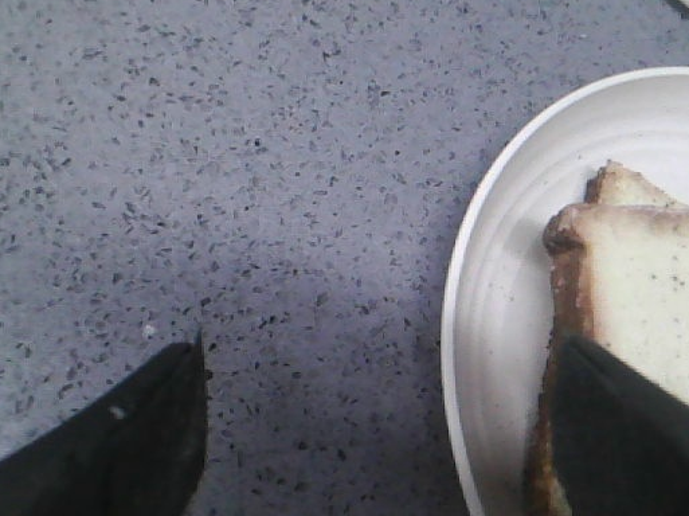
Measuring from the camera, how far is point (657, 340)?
161 mm

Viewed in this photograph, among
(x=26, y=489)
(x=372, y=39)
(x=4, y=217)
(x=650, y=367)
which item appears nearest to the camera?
(x=26, y=489)

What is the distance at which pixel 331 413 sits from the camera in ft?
0.596

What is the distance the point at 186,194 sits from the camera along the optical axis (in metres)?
0.191

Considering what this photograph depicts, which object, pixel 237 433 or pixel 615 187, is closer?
pixel 237 433

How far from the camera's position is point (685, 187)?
0.735 ft

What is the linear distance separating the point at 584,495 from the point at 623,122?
153 millimetres

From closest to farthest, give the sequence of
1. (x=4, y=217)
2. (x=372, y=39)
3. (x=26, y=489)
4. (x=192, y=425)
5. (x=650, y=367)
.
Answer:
(x=26, y=489) → (x=192, y=425) → (x=650, y=367) → (x=4, y=217) → (x=372, y=39)

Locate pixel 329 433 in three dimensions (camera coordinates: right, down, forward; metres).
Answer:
(-0.004, 0.047, 0.180)

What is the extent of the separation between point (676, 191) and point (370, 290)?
0.116 m

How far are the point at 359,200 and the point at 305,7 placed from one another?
70 mm

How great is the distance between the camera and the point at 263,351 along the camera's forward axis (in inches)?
7.22

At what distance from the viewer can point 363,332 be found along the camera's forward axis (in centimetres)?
19.0

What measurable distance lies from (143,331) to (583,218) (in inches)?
4.65

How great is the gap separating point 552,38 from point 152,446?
207mm

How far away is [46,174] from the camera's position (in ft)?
0.608

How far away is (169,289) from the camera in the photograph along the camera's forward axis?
0.600 feet

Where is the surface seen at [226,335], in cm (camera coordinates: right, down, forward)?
(-3.2, 2.1, 18.3)

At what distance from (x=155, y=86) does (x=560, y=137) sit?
126mm

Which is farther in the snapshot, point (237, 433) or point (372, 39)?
point (372, 39)

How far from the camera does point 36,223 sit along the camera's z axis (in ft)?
0.594

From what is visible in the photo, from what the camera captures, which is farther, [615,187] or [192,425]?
[615,187]

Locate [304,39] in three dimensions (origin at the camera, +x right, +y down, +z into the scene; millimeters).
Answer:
(-13, -71, 214)
